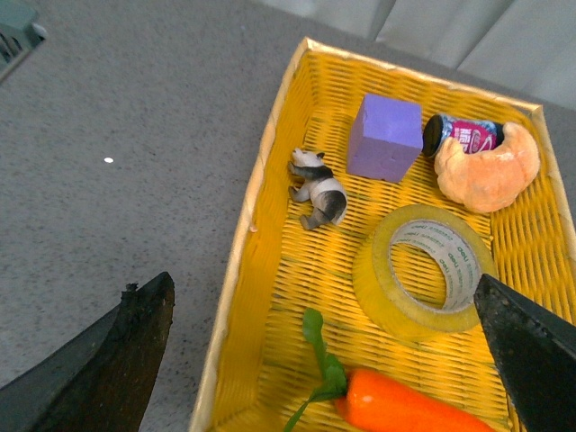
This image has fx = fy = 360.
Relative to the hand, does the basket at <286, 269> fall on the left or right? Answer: left
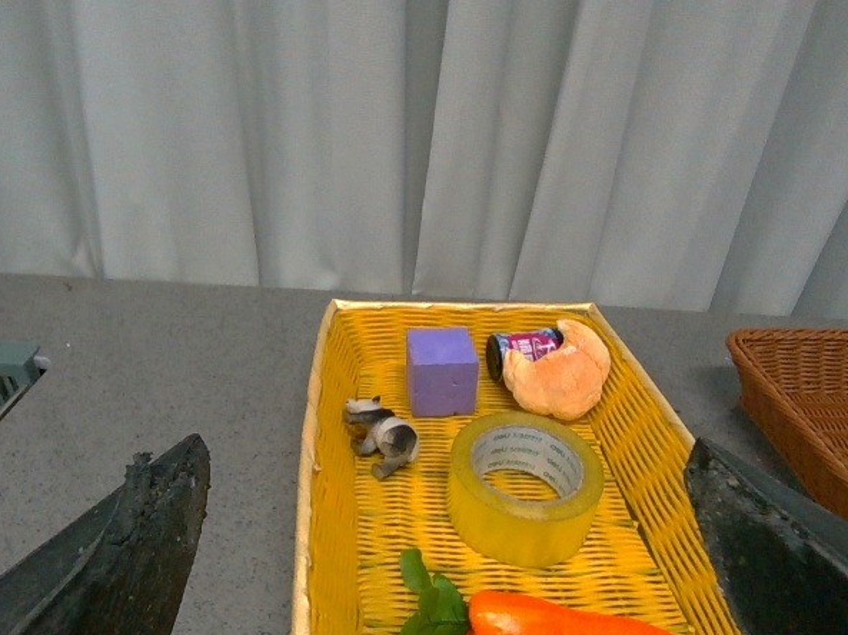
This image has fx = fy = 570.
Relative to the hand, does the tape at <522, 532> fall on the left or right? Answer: right
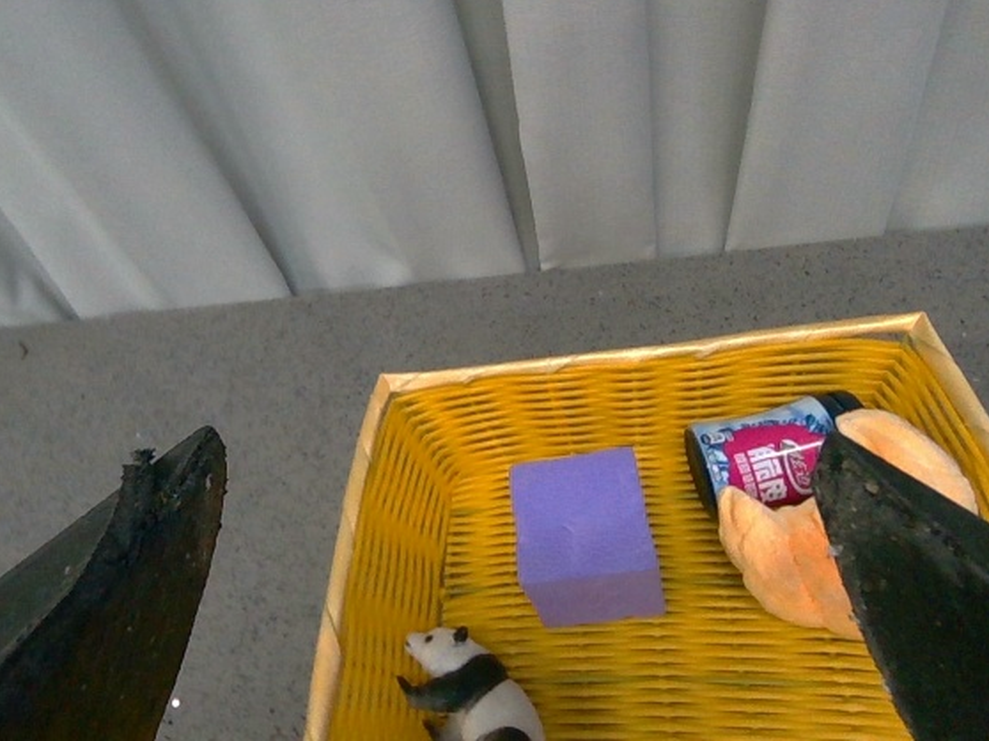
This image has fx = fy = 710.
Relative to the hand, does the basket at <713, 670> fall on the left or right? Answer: right
